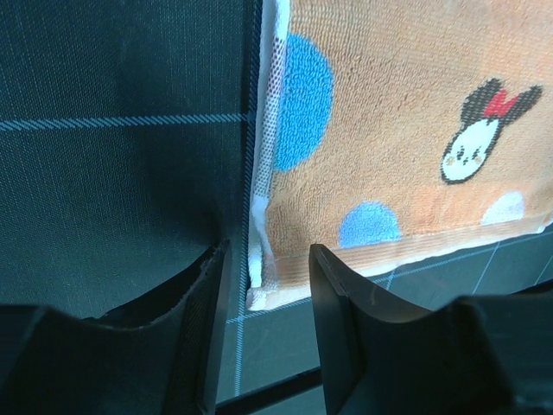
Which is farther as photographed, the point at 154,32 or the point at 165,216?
the point at 165,216

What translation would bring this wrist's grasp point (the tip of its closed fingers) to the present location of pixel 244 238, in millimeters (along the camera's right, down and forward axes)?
(-12, -5, 7)

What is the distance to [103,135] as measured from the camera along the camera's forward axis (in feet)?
0.365

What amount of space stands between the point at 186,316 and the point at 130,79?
0.077 metres

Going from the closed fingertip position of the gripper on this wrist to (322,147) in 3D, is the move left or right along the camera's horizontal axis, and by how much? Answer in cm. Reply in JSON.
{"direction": "right", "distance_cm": 2.2}

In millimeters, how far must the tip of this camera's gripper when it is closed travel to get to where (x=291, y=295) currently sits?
42

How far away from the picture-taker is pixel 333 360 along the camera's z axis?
9.2 cm

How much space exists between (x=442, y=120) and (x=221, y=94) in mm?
106

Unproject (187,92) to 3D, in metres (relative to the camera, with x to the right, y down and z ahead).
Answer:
(-0.031, -0.040, 0.116)

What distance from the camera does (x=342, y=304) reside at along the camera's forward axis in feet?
0.265

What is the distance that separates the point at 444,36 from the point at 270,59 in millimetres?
78

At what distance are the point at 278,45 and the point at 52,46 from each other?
6.6 centimetres

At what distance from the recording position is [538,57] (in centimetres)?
16.4

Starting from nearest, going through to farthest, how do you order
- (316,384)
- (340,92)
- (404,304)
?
(404,304) < (340,92) < (316,384)

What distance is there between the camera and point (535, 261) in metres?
0.312

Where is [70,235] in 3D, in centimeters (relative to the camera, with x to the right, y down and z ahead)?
(-7.6, 1.0, 12.3)

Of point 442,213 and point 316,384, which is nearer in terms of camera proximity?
point 442,213

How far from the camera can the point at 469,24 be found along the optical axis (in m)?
0.139

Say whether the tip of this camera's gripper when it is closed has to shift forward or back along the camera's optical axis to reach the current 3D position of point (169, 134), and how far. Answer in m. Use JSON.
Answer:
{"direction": "back", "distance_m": 0.029}

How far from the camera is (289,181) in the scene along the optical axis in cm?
13.8

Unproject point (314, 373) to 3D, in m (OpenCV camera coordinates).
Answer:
(0.027, 0.120, 0.245)

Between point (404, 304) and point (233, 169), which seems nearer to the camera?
point (404, 304)

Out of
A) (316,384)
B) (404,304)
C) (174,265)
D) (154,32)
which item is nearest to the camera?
(404,304)

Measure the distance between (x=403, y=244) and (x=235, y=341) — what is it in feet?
0.358

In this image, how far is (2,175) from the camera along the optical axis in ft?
0.344

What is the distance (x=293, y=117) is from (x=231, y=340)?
0.128 m

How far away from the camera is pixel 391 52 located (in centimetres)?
13.0
